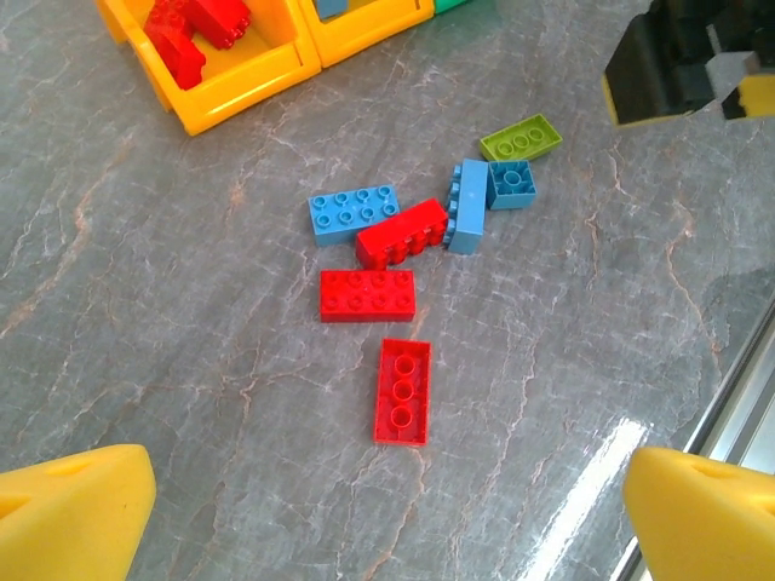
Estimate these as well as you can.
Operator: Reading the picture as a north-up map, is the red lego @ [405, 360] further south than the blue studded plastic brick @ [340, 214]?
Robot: yes
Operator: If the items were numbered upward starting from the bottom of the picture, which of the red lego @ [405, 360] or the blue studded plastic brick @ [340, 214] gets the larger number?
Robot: the blue studded plastic brick
